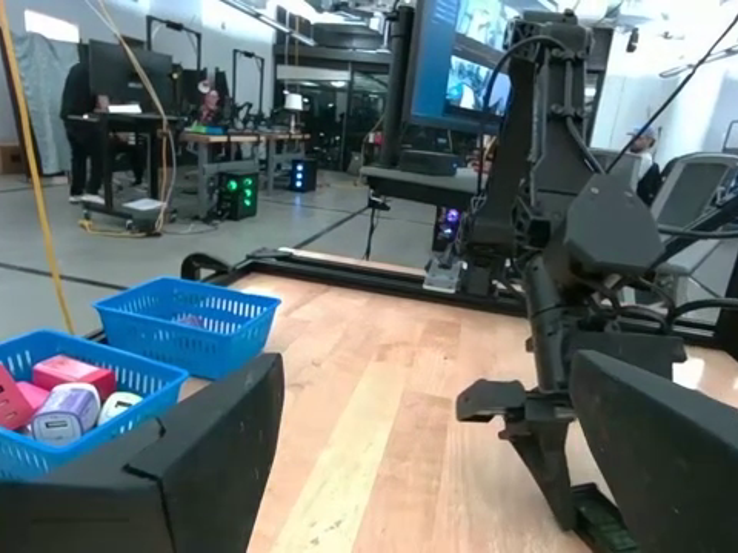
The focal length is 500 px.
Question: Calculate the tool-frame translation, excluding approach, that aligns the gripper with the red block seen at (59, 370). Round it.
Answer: Left: 25 cm and down: 13 cm

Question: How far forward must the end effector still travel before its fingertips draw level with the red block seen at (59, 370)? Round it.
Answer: Around 23 cm

